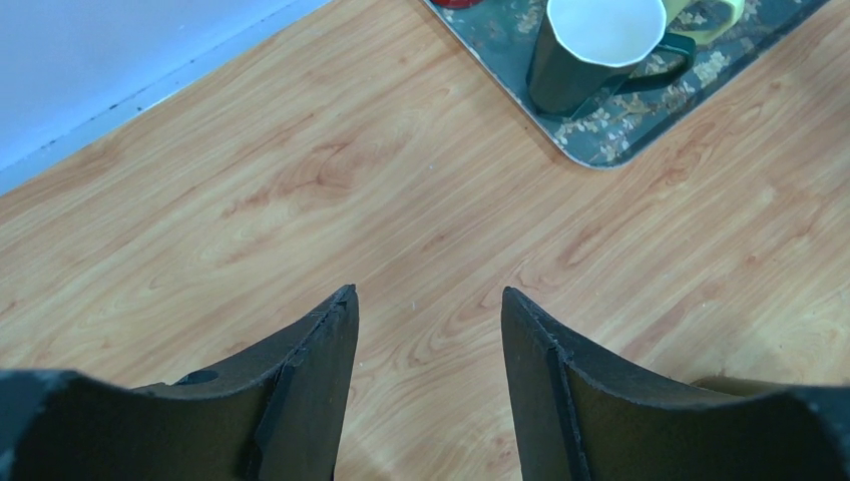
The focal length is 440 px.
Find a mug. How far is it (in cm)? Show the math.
Pixel: (600, 35)
Opposite edges: (531, 59), (694, 59)
Apparent span = 694 - 531 = 163 px
Actual span ≈ 11.9 cm
Depth = focal length · actual span / apparent span = 440 · 11.9 / 163 = 32.1 cm
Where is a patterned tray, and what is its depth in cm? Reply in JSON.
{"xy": [603, 139], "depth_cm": 40.1}
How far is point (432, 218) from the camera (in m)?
0.384
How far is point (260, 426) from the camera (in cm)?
6.2
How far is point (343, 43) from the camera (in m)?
0.419
